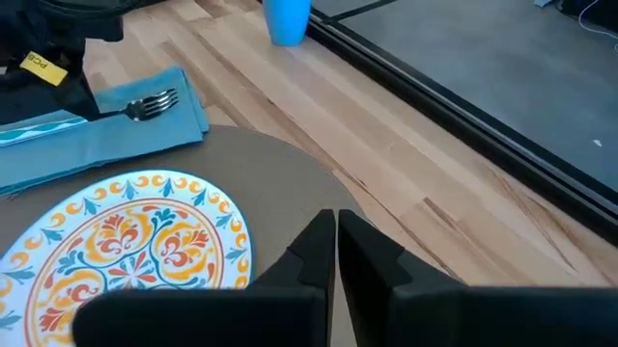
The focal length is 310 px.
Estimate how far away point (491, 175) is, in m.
0.346
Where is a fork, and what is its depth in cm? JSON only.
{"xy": [145, 109], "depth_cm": 37.2}
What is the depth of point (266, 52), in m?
0.483
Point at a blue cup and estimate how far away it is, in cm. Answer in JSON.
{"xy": [288, 17], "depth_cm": 45.6}
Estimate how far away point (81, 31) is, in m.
0.278
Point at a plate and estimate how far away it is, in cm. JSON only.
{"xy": [147, 231], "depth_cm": 28.1}
